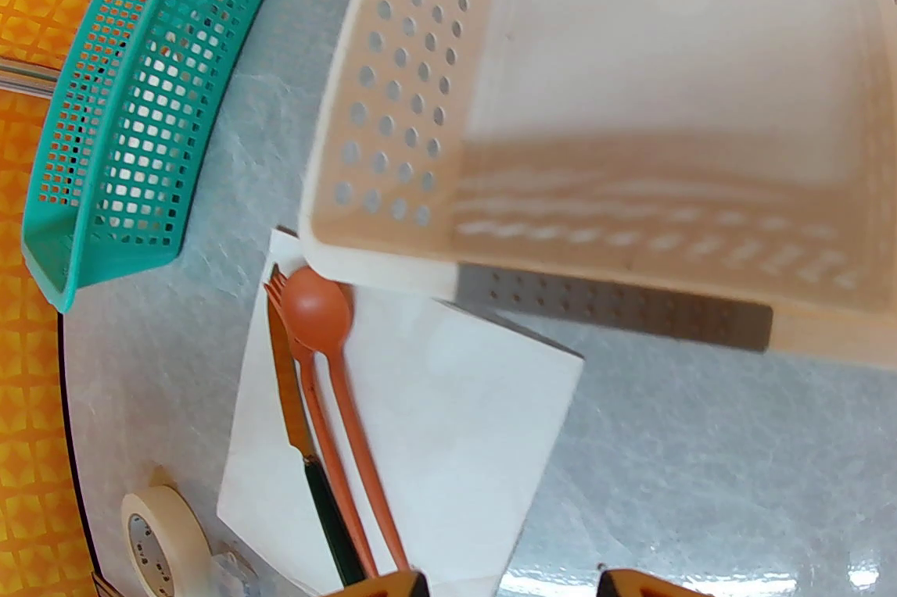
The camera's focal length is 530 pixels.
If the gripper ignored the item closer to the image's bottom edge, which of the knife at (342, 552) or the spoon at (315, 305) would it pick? the spoon
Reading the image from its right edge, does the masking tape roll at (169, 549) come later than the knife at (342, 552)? yes
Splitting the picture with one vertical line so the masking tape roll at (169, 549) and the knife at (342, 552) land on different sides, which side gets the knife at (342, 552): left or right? right
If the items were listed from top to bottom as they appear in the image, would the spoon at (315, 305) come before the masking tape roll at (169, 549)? yes
